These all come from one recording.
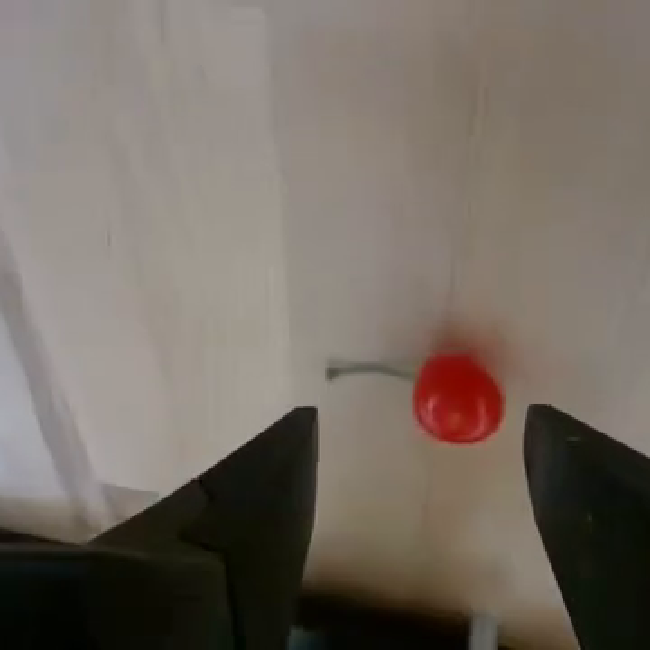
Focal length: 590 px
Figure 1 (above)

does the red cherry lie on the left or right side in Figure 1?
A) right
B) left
A
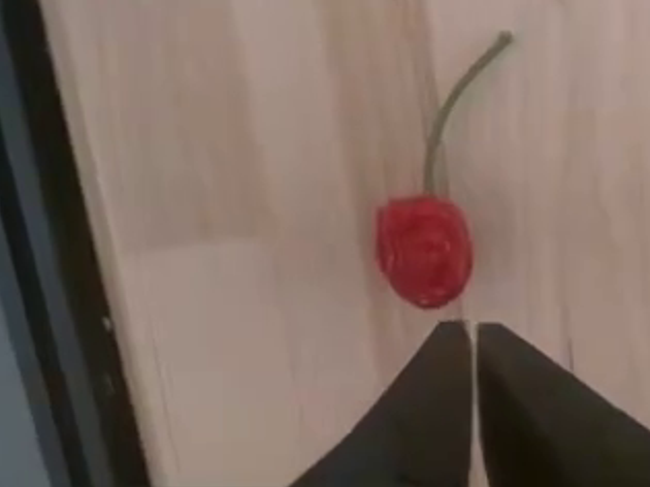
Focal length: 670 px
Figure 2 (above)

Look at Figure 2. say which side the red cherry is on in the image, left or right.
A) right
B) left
A
